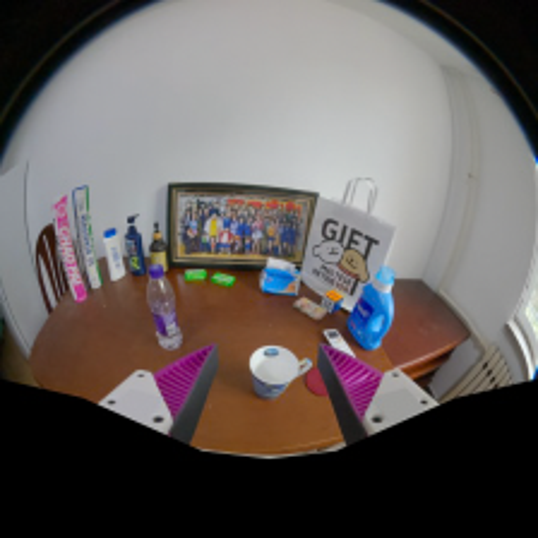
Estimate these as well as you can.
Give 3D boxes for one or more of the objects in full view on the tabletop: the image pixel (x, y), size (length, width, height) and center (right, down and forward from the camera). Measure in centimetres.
- white mug: [272, 368]; [12.0, 9.3, 11.2]; [1.6, 23.0, 39.6] cm

